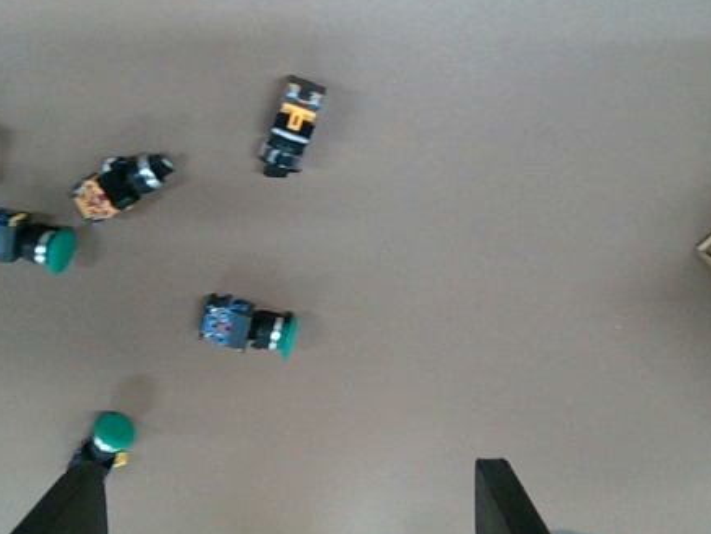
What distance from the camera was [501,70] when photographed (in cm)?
47.9

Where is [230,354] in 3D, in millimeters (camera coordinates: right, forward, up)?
(-113, 565, -78)

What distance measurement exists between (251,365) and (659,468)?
16.30 inches

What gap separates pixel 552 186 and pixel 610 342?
0.533 ft

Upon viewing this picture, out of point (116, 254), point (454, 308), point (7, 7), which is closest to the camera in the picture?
point (7, 7)

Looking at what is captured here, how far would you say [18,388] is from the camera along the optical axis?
0.57 meters

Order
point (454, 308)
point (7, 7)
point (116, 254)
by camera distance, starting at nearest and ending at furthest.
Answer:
point (7, 7) → point (116, 254) → point (454, 308)

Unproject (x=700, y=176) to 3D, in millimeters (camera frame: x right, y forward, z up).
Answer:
(282, 520, 74)

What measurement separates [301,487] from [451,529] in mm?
162

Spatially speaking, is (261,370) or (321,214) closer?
(321,214)

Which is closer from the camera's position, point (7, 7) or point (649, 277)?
point (7, 7)

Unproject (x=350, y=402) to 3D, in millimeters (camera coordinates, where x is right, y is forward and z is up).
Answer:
(-5, 591, -126)

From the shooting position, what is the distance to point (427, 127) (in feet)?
1.62

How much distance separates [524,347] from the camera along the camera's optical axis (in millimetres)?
575

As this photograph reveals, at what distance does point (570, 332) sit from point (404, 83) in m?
0.27

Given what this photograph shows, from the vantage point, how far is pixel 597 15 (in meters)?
0.47

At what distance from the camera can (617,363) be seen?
0.59 meters

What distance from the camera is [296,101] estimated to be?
450mm

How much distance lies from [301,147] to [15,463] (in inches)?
16.74

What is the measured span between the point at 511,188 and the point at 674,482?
1.187 feet

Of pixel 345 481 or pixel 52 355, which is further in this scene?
pixel 345 481

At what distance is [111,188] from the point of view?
18.62 inches

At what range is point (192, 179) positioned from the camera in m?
0.50
